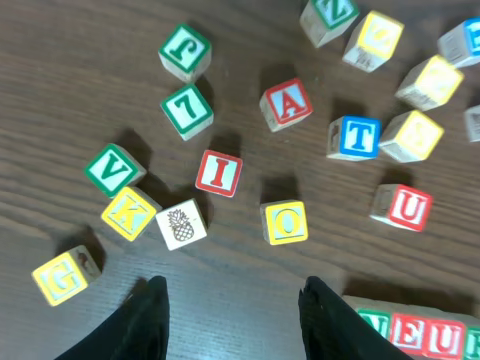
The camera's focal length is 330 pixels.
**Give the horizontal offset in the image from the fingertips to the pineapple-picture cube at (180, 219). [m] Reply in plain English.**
The TCP must translate sideways to align with the pineapple-picture cube at (180, 219), by 0.038 metres to the left.

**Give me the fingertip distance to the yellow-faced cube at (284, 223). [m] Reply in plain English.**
Right now, the yellow-faced cube at (284, 223) is 0.156 metres from the gripper tips.

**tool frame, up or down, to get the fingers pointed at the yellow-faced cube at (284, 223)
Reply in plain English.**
In the tool frame, pointing straight at the yellow-faced cube at (284, 223) requires the gripper to move down.

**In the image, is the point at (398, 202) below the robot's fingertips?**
No.

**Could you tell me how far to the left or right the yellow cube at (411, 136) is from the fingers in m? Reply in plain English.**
Laterally, the yellow cube at (411, 136) lies away from the gripper tips by 0.141 metres to the right.

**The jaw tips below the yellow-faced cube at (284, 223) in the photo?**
Yes.

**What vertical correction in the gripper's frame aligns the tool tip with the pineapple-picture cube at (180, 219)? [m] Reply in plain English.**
The gripper's vertical error to the pineapple-picture cube at (180, 219), expressed in its own frame, is 0.060 metres down.

